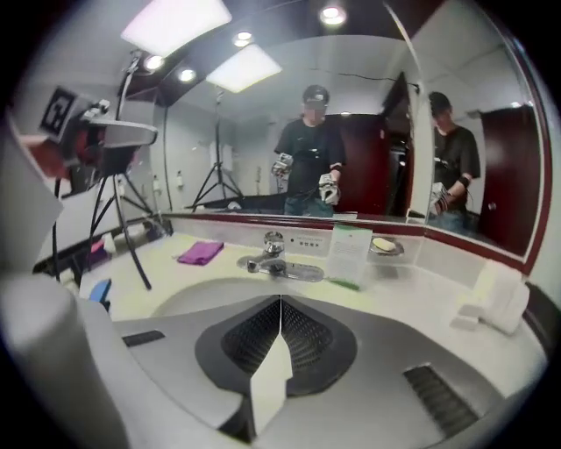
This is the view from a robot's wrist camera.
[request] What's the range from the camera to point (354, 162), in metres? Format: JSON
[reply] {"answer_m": 1.35}
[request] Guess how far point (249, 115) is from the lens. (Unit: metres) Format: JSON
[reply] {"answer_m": 1.65}
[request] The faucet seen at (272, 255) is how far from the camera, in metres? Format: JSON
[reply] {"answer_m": 0.33}
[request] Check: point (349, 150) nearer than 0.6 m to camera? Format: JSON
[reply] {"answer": false}
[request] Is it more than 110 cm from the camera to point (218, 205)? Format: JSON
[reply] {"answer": true}
